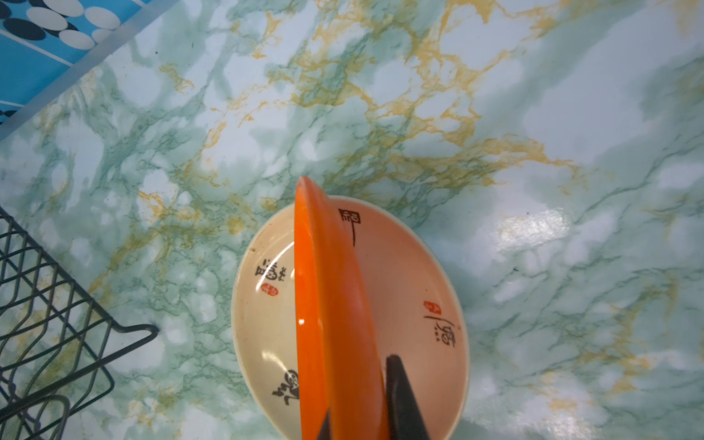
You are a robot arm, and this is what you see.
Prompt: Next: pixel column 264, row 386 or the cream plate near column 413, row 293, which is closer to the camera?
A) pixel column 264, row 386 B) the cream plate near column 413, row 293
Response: B

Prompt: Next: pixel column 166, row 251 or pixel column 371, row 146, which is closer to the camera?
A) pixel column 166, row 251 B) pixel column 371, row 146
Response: B

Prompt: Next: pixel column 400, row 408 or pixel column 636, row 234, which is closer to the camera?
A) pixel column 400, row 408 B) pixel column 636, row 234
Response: A

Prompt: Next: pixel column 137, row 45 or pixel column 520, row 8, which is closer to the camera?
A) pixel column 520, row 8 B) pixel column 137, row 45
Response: A

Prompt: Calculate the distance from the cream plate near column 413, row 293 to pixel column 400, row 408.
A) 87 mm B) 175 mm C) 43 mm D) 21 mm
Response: A

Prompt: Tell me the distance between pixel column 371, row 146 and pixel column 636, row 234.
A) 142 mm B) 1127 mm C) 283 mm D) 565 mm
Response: A

